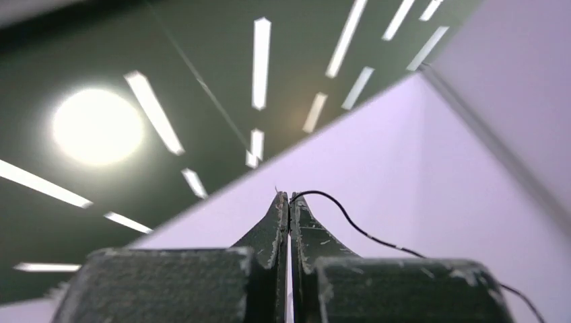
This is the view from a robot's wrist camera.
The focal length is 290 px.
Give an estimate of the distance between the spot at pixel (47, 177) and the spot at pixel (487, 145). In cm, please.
166 cm.
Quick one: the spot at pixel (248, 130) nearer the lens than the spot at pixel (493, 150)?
No.
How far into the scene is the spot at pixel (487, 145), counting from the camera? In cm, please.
95 cm.
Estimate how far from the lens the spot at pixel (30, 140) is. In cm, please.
112 cm.
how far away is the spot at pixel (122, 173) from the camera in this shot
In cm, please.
127 cm.
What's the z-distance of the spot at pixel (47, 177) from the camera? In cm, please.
117 cm.
